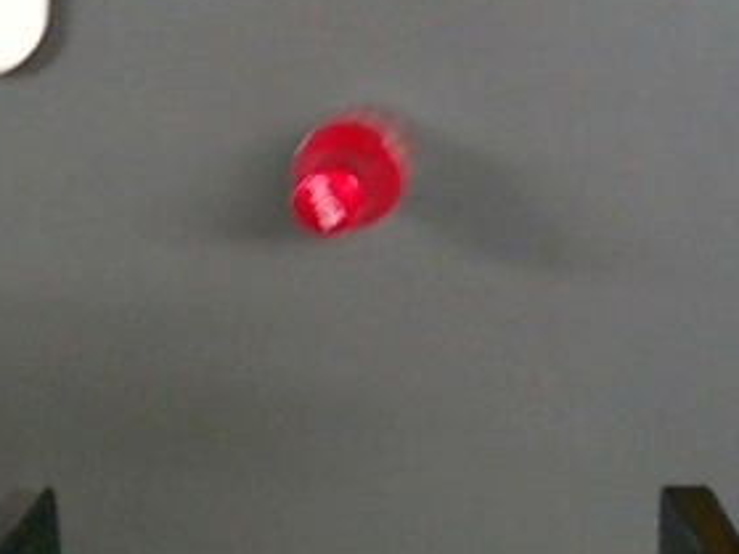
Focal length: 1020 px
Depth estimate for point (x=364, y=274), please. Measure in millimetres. The depth is 602 millimetres.
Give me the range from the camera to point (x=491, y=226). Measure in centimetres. Estimated at 58.9 centimetres.
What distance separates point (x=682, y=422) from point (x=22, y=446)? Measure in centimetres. Close to 39.7 centimetres.
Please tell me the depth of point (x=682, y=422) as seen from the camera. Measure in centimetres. That's 60.8 centimetres.
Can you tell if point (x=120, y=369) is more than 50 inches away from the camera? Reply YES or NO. NO
